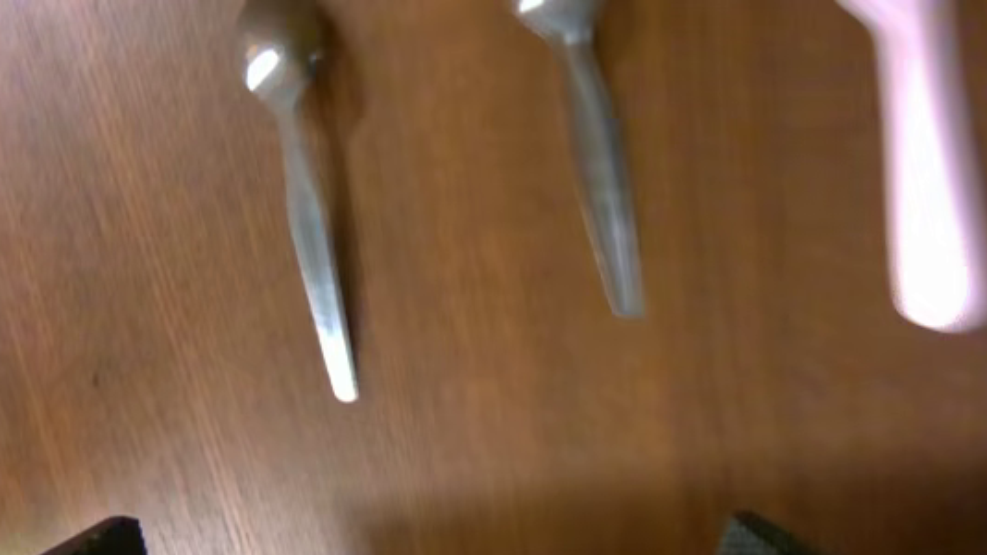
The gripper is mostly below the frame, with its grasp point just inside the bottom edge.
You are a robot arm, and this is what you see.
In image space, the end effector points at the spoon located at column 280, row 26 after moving up.
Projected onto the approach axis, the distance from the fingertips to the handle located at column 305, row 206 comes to 5.0 inches.
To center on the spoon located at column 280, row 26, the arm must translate left.
